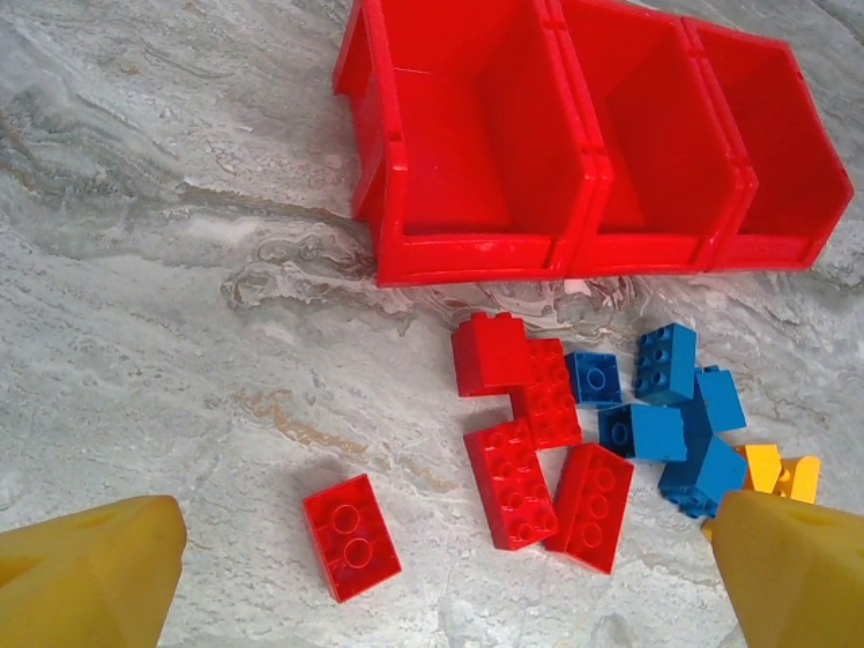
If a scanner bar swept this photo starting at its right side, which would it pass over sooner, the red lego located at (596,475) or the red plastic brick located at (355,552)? the red lego
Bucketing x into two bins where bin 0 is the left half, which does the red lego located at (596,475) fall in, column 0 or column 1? column 1
